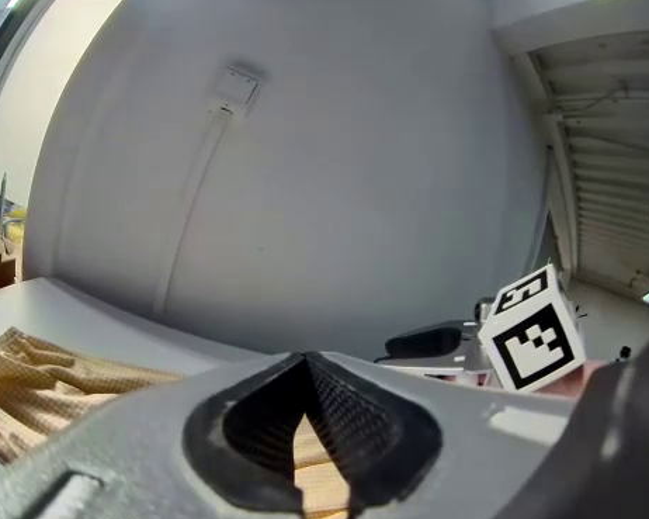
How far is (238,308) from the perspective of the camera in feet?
1.511

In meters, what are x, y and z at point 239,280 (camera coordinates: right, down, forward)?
(-0.189, 0.048, 0.448)

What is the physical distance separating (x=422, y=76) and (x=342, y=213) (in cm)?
53.0

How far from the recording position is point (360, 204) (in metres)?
0.528

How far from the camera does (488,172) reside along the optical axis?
2.471 ft

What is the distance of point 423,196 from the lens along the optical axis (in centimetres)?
61.4

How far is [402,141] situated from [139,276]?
0.738 meters

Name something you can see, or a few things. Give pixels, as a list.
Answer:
- pants (18, 381)

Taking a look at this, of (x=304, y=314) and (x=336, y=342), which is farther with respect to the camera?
(x=336, y=342)

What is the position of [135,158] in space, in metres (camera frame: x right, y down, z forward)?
(-0.369, -0.199, 0.296)

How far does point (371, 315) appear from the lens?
638 millimetres

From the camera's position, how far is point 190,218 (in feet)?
1.231

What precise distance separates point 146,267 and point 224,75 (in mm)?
430

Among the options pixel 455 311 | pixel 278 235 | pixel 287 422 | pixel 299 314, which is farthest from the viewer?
pixel 455 311

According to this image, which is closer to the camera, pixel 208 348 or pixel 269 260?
pixel 208 348

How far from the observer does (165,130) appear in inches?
12.12

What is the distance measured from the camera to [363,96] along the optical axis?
456 millimetres

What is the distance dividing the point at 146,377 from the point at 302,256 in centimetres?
38.3
